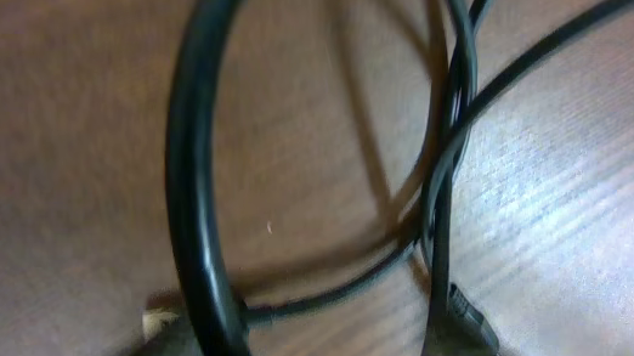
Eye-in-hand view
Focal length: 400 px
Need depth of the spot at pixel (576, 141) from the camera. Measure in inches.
About 7 inches from the camera.

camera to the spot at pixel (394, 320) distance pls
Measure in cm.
The spot at pixel (394, 320) sits about 17 centimeters away.

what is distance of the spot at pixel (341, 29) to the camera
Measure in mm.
Approximately 134 millimeters.

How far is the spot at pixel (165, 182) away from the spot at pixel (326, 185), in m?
approx 0.05 meters

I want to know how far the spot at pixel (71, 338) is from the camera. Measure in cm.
About 13 centimeters.

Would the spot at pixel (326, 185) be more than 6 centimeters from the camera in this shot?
Yep.

